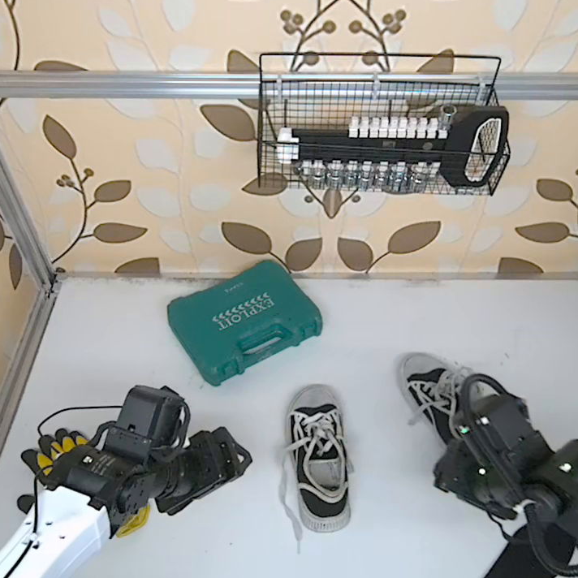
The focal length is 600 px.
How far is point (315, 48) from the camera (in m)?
0.907
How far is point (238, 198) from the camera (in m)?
1.112
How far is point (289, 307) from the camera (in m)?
1.128
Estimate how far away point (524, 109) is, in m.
0.985
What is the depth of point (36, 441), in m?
0.987
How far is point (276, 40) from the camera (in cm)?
89.4
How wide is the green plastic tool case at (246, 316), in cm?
24.6
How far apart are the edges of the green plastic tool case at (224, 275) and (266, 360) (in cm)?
19.3
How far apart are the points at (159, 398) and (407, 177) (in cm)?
51.2
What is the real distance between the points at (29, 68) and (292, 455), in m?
0.731
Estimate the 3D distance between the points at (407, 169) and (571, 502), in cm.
53.5
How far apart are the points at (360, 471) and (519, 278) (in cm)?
56.3
